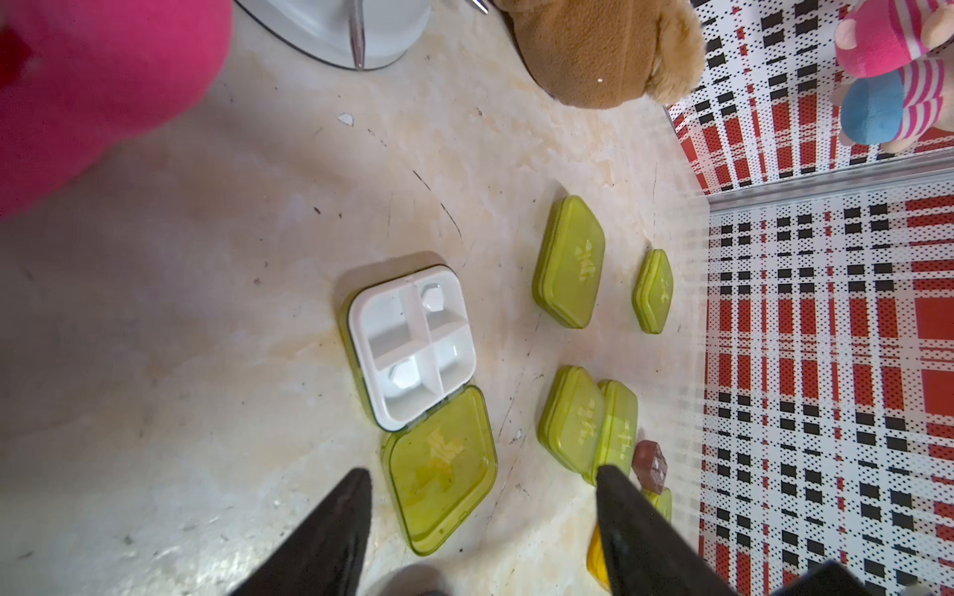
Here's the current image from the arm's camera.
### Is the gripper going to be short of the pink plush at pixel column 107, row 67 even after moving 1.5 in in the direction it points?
No

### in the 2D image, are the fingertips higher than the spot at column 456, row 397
No

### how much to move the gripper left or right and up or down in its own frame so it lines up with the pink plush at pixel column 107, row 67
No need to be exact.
Left: 8 cm, up: 10 cm

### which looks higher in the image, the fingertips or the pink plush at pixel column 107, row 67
The pink plush at pixel column 107, row 67

